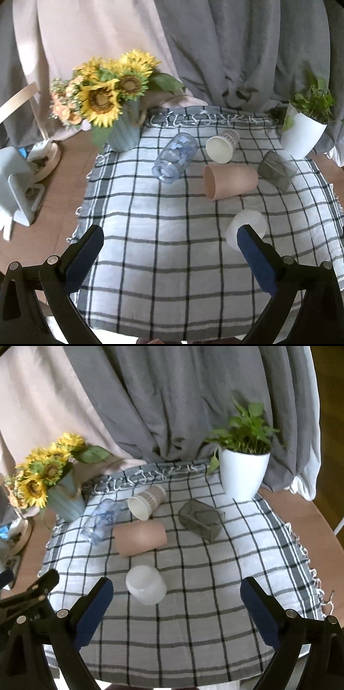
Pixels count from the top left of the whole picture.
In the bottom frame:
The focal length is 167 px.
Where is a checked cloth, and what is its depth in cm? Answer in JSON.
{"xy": [201, 616], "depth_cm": 27.7}
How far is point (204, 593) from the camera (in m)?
0.30
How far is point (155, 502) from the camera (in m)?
0.43
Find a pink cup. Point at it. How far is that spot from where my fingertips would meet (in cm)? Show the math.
Where the fingertips would meet: at (177, 577), depth ≈ 12.9 cm
Pink cup: at (140, 537), depth ≈ 34.1 cm
Ahead = object depth − fingertip depth = 34.1 − 12.9 = 21.2 cm
Right of the fingertips ≈ -7.6 cm
Down from the fingertips ≈ -2.5 cm
Straight-line distance = √(ahead² + right² + down²) = √(21.2² + (-7.6)² + (-2.5)²) = 22.7 cm
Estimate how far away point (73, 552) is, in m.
0.41
